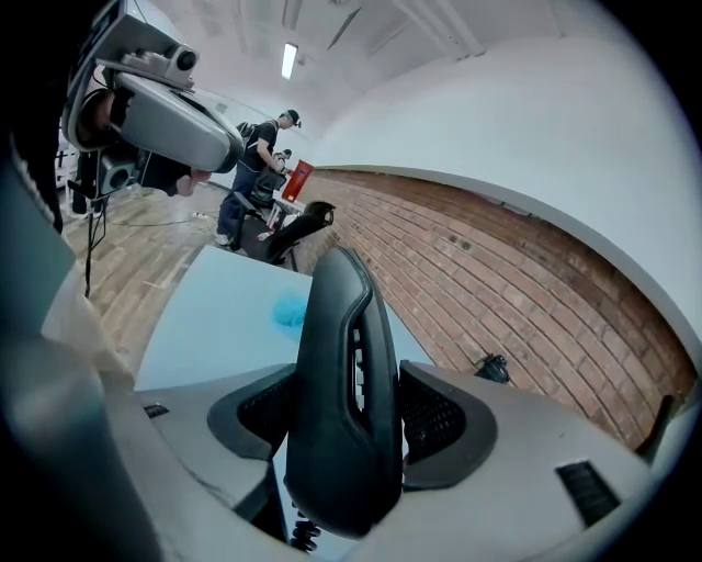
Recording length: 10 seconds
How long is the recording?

The recording is 10 seconds long.

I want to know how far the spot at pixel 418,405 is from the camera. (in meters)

The spot at pixel 418,405 sits about 0.076 meters away.

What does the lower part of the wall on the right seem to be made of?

It seems to be made of brick, or a covering that looks like brick.

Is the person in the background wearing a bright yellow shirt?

No, the person's shirt is dark.

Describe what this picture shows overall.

This is a fisheye view of an indoor room with a wooden-look floor and a brick-patterned lower wall beneath a white upper wall. A dark, elongated object stands out in the foreground above a pale surface, with grey equipment at the upper left. In the background, a person in dark clothes and a cap stands near a red object.

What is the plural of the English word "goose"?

Geese

